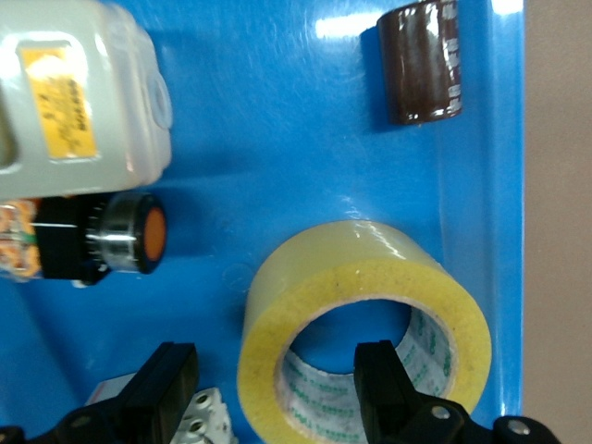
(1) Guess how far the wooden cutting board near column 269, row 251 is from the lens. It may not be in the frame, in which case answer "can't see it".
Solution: can't see it
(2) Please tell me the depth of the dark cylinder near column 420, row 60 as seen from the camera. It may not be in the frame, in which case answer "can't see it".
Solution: roughly 13.4 cm
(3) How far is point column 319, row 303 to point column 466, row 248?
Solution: roughly 8.3 cm
